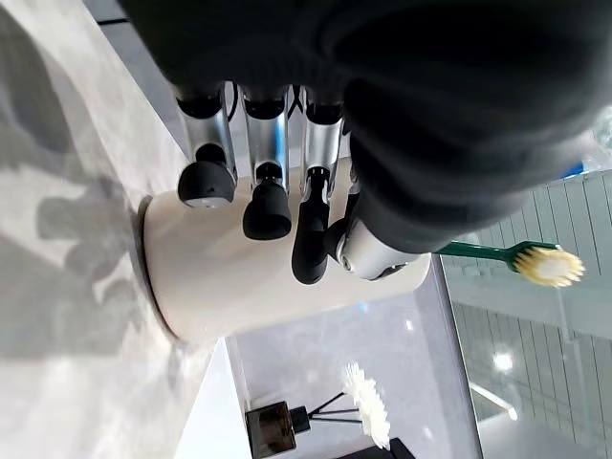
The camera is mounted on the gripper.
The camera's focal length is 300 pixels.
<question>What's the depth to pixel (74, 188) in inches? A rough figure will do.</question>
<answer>3</answer>
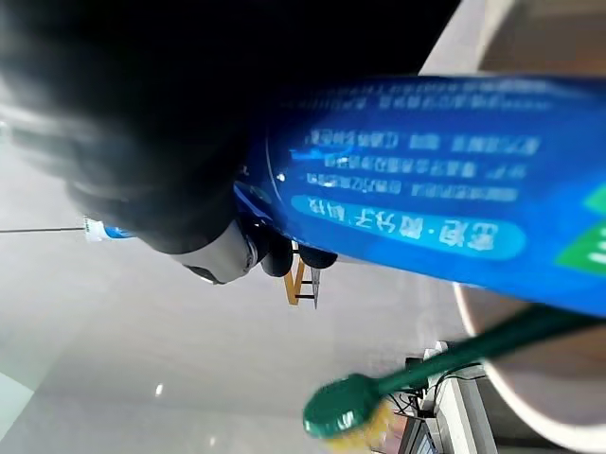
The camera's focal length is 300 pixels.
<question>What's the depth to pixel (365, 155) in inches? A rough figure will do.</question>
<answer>3</answer>
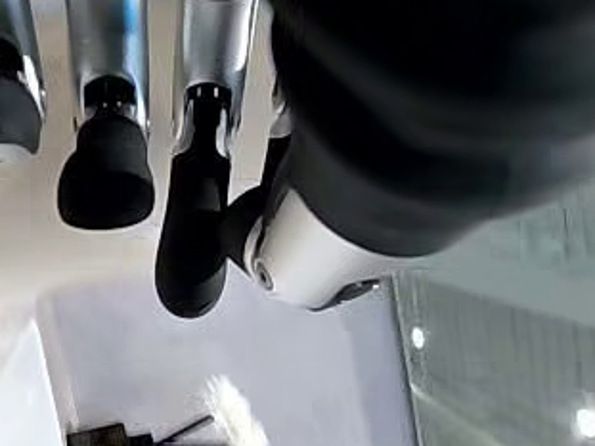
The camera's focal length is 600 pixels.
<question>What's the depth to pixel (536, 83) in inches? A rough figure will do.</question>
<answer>2</answer>
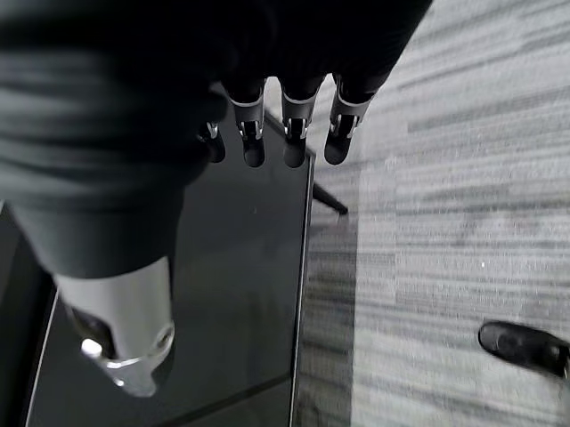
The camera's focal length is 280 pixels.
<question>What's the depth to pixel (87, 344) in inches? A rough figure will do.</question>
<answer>3</answer>
